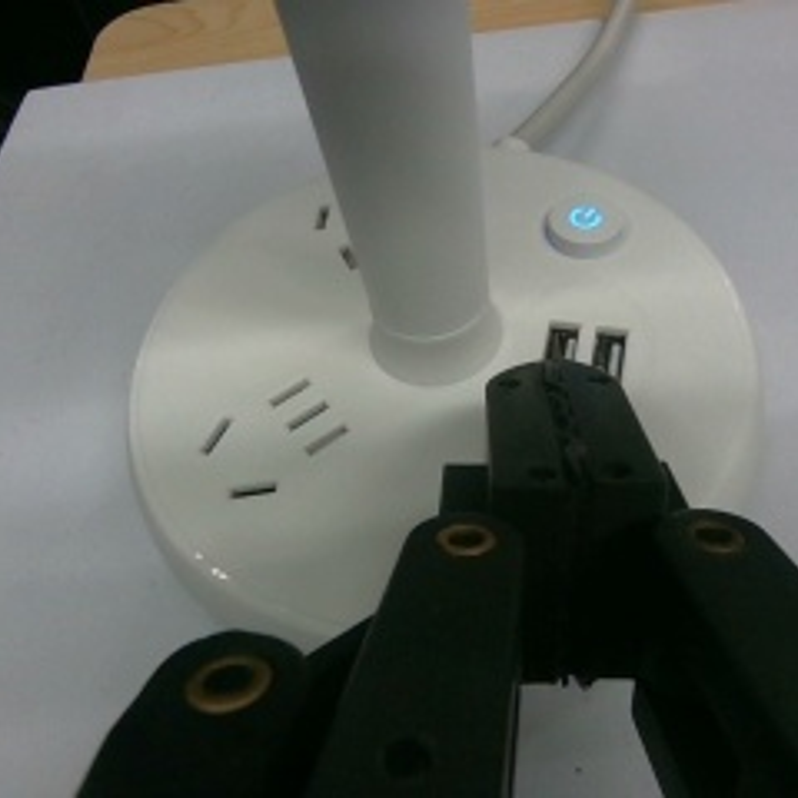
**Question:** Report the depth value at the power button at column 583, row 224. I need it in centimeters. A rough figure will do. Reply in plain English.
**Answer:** Relative to the camera, the power button at column 583, row 224 sits at a depth of 15 cm.

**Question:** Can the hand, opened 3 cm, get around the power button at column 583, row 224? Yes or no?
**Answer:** Yes.

